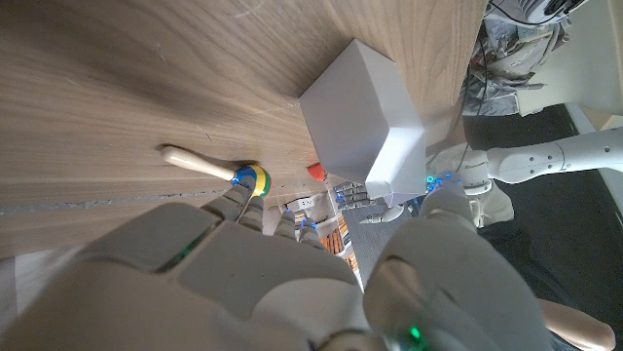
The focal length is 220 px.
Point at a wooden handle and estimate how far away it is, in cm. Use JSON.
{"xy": [176, 156], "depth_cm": 22.4}
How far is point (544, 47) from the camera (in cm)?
124.5
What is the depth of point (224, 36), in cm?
13.4
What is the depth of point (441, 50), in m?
0.235
